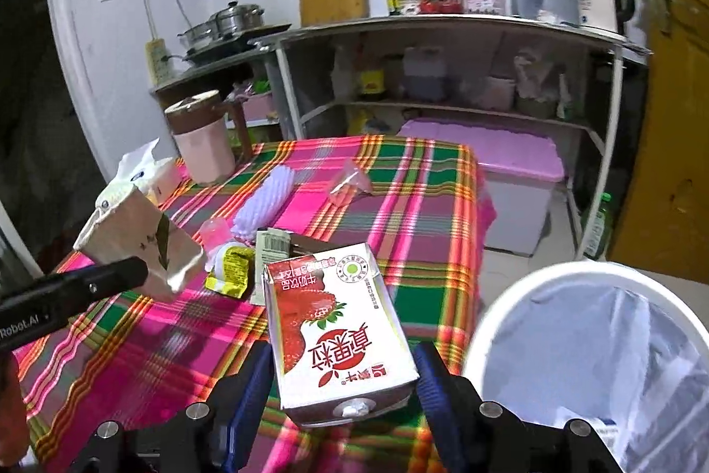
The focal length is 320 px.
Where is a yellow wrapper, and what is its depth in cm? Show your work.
Pixel: (229, 273)
Edge pixels: (225, 295), (237, 242)
Span in pixels = √((237 - 225)² + (295 - 242)²) = 54 px
Actual span ≈ 4.6 cm
Distance = focal length · actual span / span in pixels = 320 · 4.6 / 54 = 27.3 cm
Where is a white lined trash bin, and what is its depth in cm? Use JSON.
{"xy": [597, 388], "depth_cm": 22.4}
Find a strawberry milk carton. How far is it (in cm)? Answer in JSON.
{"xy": [333, 330], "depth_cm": 12.1}
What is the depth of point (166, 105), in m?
1.20
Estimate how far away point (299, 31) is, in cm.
76.4
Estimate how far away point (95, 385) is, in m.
0.20
